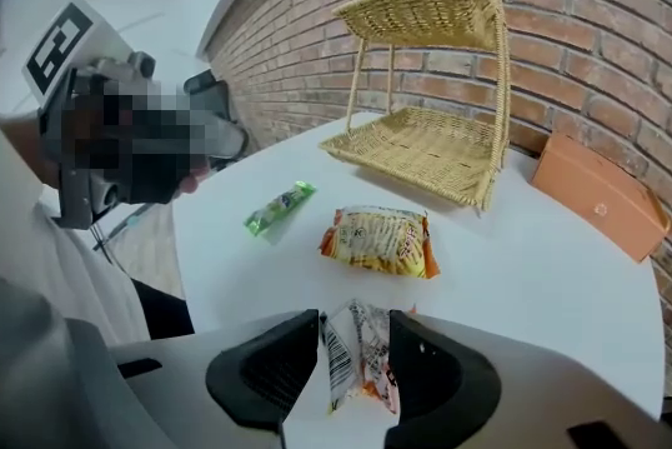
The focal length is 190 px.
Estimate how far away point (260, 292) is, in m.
0.17
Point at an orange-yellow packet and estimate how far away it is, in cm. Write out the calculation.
Position in the image: (380, 239)
Endpoints: (326, 232), (429, 246)
Span in pixels = sqrt((429 - 326)^2 + (246 - 232)^2) = 104 px
Physical span ≈ 8.6 cm
Depth = focal length * physical span / span in pixels = 190 * 8.6 / 104 = 15.7 cm
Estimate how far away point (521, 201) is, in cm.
21.9
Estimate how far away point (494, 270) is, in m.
0.16
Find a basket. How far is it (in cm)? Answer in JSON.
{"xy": [449, 154], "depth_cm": 28.1}
